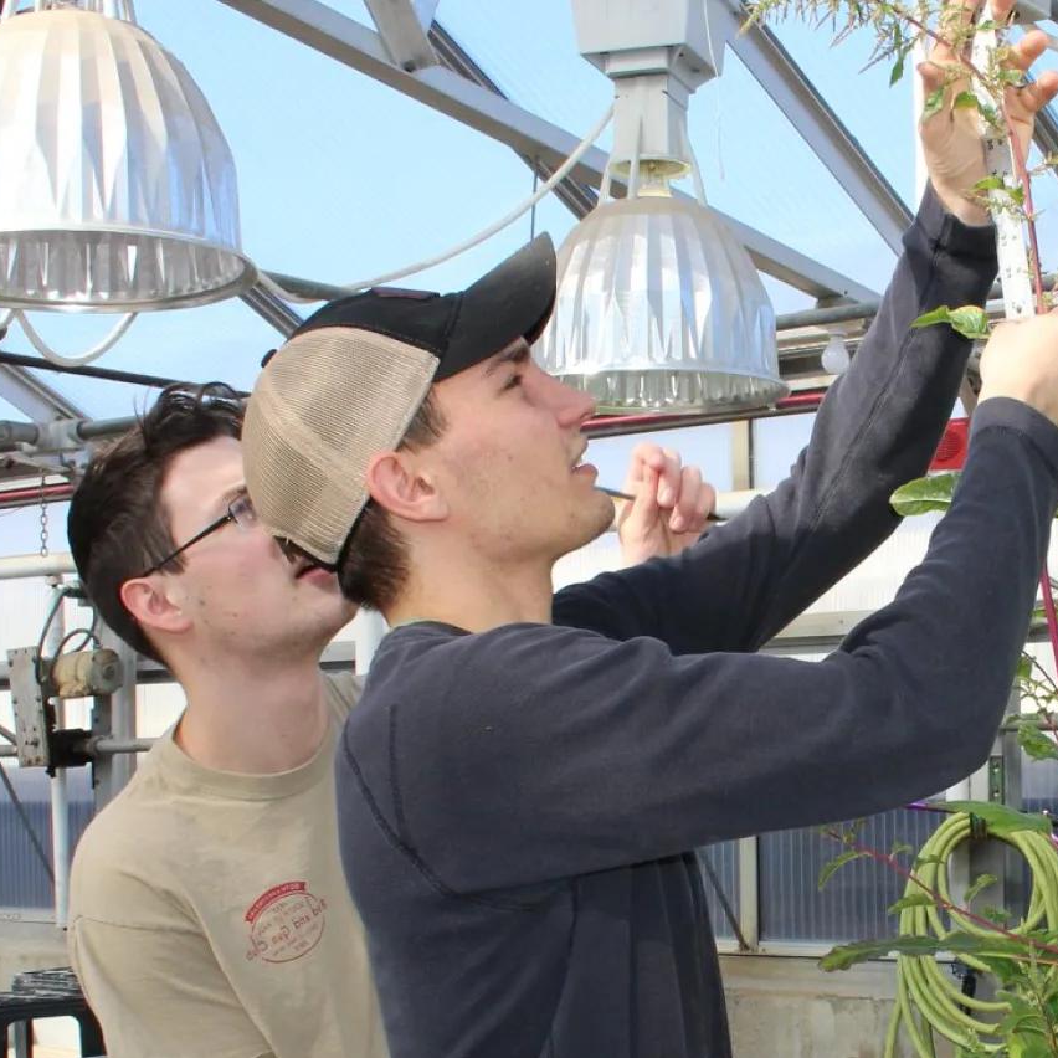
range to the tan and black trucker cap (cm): 193
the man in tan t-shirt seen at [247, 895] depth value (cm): 229
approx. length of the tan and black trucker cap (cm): 26
